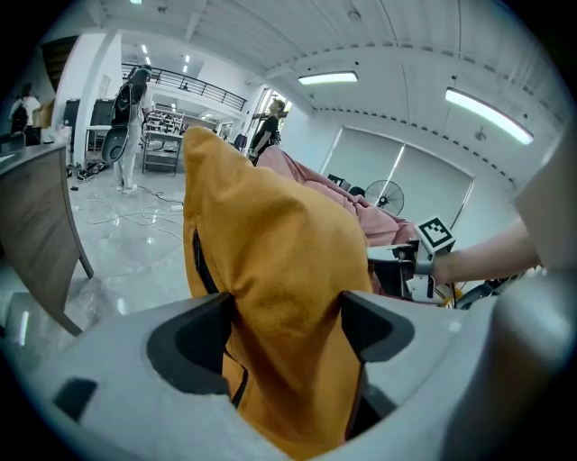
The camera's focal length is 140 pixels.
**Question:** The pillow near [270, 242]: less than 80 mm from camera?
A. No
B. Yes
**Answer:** A

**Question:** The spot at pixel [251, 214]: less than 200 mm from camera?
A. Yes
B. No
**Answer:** A

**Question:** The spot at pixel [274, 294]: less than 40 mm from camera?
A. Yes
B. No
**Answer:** B

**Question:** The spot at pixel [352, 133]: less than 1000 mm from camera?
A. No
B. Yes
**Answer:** A

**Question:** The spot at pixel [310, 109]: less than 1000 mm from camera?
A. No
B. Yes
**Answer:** A

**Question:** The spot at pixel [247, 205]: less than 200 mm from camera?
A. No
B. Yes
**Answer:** B

